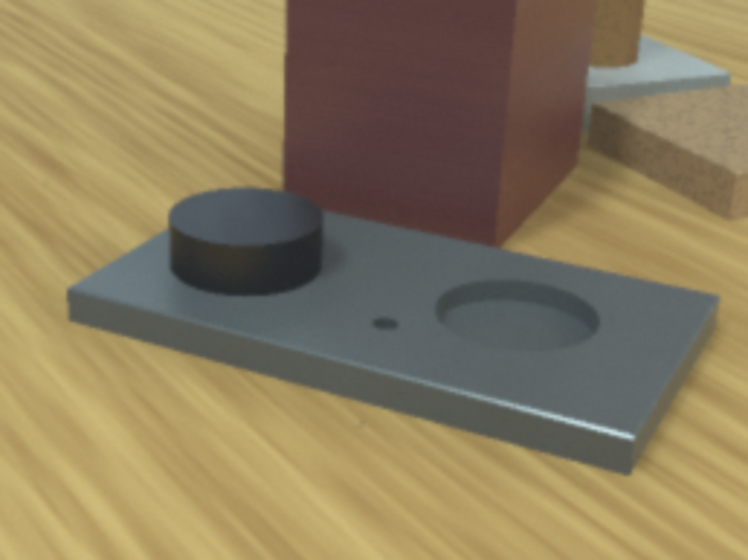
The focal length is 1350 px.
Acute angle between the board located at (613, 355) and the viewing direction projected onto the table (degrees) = 66
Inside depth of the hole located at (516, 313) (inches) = 0.2
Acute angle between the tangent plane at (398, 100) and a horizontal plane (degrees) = 90
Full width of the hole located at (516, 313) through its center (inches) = 1.3
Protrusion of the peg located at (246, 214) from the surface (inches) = 0.5
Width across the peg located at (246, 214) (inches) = 1.3
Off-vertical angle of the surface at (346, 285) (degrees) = 90
